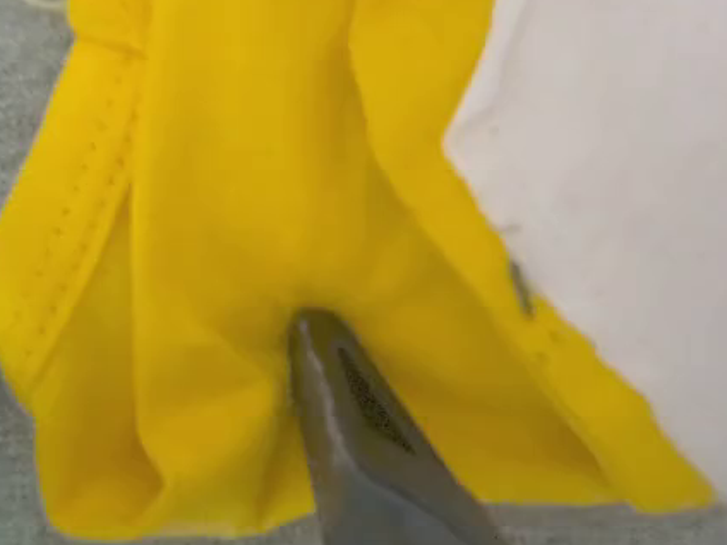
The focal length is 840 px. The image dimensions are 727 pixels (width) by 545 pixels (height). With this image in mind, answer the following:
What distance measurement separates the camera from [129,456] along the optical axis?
0.096 metres

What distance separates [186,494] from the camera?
94 millimetres

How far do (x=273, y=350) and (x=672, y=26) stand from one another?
2.25 inches

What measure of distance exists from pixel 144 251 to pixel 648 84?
0.193 feet

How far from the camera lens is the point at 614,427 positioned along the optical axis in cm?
10.2

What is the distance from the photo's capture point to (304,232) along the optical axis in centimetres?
9.7

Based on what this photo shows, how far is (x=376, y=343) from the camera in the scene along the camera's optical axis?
0.104m

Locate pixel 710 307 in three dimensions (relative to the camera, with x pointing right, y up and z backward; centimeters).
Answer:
(3.8, -0.4, -10.4)

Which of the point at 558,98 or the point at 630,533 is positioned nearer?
the point at 558,98

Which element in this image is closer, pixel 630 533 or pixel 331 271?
pixel 331 271

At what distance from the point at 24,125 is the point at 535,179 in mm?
57

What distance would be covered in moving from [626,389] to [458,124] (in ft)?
0.116

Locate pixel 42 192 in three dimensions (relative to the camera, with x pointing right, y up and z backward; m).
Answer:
(-0.036, 0.009, -0.089)

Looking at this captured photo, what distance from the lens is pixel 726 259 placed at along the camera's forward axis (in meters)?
0.104

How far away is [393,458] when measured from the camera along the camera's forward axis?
8.5 cm

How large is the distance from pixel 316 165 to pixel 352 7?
0.71 inches

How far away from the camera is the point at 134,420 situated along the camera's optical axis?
9.6cm

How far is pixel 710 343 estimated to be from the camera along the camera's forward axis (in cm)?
10.4

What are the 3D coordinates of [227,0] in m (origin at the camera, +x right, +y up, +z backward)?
(-0.015, 0.030, -0.091)

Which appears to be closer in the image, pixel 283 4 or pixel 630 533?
pixel 283 4
